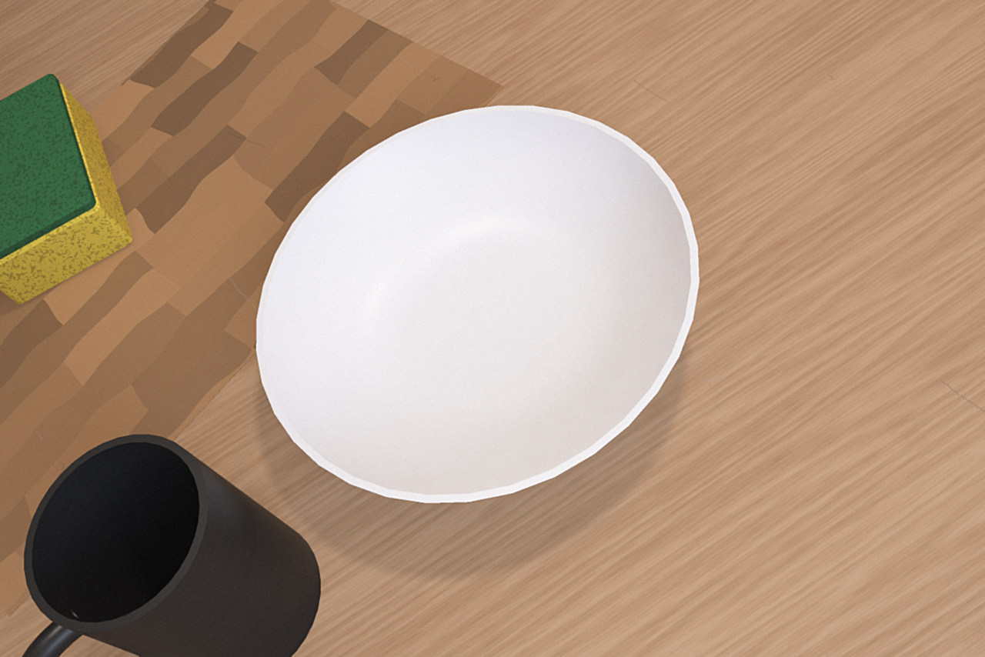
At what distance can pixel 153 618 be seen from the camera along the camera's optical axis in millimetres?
324

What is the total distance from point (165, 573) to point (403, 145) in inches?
8.29

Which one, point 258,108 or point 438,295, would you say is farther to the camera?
point 258,108

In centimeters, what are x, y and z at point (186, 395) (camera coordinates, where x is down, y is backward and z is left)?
(3.1, -47.2, 14.1)

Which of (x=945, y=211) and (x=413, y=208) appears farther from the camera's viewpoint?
(x=413, y=208)

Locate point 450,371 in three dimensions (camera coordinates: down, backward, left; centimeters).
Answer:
(1.9, -43.7, 1.8)

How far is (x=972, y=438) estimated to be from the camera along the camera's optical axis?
0.37 metres

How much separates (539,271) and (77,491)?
0.21 m

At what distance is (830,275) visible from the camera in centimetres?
41.7

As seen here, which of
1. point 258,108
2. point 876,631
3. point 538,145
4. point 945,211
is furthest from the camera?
point 258,108

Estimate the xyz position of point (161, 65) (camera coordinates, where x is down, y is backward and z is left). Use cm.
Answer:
(-15.3, -59.2, 19.2)

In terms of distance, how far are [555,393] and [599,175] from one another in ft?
0.32

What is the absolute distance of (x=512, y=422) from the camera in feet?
1.37

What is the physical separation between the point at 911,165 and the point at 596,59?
160 mm

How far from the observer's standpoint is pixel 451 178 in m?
0.47

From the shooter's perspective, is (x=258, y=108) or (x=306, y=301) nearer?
(x=306, y=301)

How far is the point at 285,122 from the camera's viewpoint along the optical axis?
542mm

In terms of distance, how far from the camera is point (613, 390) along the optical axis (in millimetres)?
400

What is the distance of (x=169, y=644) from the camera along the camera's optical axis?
342 mm

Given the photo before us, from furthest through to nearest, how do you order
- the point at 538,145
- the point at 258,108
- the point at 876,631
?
the point at 258,108 > the point at 538,145 > the point at 876,631

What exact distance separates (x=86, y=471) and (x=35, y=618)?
4.71 inches

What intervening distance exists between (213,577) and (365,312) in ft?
0.51

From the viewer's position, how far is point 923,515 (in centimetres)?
36.2
